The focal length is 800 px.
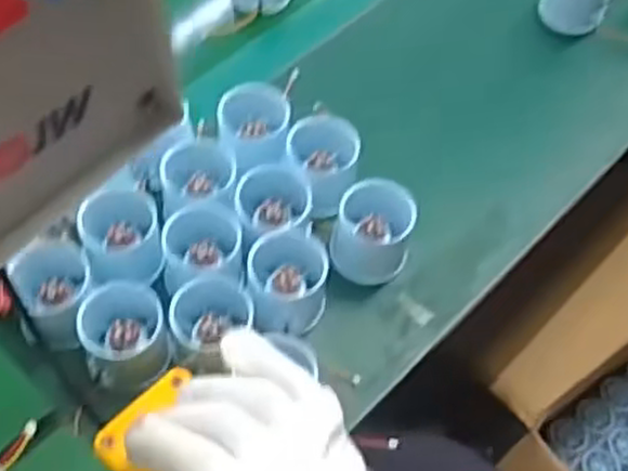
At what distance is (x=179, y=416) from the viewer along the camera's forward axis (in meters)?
0.390

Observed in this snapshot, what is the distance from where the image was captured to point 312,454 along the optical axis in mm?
386

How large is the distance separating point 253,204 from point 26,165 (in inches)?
14.13

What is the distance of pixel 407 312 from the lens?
1.811 feet

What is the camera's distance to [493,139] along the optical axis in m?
0.827

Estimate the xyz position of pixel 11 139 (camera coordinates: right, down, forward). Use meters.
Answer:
(-0.074, -0.023, 0.194)

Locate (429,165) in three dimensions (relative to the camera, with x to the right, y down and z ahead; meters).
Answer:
(0.121, -0.073, 0.857)

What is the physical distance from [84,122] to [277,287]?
32.1cm

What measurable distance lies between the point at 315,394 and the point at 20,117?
258 mm

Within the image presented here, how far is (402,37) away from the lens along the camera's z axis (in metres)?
0.822

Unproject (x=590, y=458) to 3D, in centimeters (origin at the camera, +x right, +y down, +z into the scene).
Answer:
(40.5, 32.9, 116.9)

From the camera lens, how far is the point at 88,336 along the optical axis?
48.5 cm

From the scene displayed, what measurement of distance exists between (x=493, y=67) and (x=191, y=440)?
554 millimetres

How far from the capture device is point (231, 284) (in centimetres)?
50.3

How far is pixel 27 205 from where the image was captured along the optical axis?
210 millimetres

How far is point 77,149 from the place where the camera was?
0.214m

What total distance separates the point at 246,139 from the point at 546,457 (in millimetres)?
426
